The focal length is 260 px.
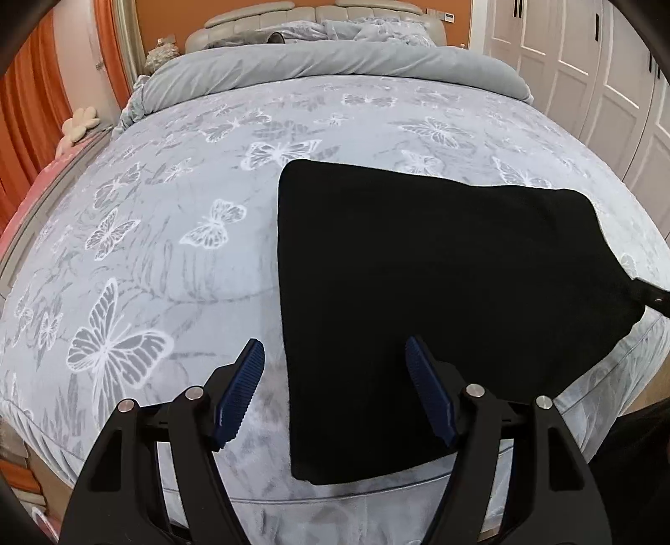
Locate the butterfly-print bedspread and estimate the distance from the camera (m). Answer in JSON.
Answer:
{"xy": [168, 235], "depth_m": 0.243}

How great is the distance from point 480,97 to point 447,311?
2.833ft

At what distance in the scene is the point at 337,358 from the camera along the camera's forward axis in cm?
13.3

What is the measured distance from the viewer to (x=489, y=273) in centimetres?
15.1

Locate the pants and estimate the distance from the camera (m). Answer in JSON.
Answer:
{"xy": [440, 302], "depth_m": 0.144}

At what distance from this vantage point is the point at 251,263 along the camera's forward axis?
8.38 inches

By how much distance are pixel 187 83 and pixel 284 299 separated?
1060 mm

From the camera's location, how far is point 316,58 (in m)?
0.680

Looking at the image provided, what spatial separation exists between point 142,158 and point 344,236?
20.78 inches

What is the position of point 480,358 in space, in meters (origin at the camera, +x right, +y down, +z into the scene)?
(0.084, 0.049, 0.124)

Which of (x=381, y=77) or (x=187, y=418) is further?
(x=381, y=77)

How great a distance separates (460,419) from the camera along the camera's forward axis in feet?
0.205

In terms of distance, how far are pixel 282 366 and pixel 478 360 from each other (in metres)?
0.122

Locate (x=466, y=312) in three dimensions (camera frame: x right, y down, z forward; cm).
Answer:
(8.0, 2.4, 13.9)

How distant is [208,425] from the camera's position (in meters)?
0.061

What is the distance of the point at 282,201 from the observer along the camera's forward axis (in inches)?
7.96

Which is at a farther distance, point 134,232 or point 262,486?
point 134,232

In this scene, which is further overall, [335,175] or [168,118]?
[168,118]

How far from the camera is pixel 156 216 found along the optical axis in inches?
10.52
